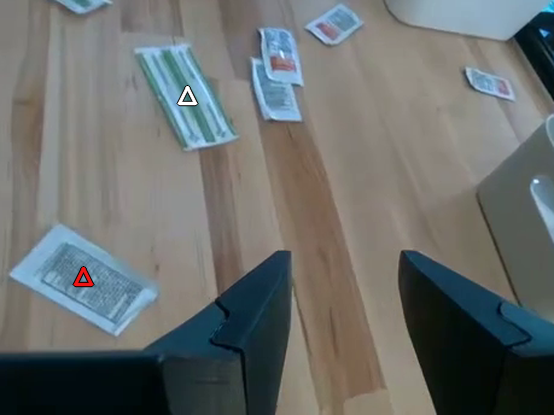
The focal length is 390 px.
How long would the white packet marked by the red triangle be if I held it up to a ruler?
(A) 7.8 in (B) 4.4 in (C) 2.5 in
C
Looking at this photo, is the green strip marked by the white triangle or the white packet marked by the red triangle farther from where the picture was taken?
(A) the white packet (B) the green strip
B
